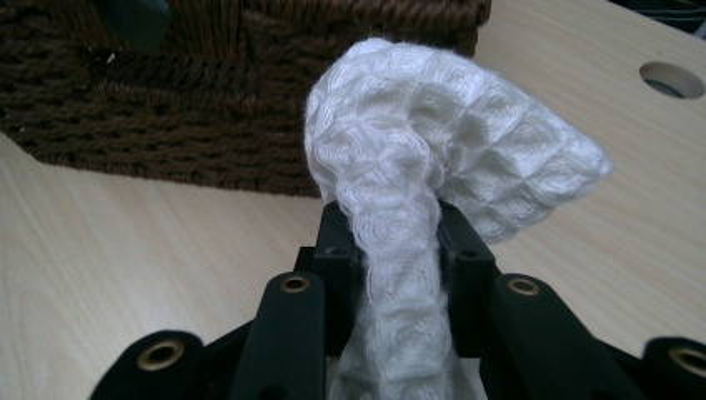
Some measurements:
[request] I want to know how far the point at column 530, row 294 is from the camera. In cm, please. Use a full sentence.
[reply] From the look of it, the point at column 530, row 294 is 6.7 cm from the camera.
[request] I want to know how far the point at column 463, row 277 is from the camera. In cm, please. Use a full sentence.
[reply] From the look of it, the point at column 463, row 277 is 7.3 cm from the camera.
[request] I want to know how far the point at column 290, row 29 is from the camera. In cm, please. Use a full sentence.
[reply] From the look of it, the point at column 290, row 29 is 13.4 cm from the camera.
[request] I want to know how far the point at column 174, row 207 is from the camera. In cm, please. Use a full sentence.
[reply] From the look of it, the point at column 174, row 207 is 21.8 cm from the camera.
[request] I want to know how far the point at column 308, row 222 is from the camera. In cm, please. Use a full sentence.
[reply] From the look of it, the point at column 308, row 222 is 21.5 cm from the camera.
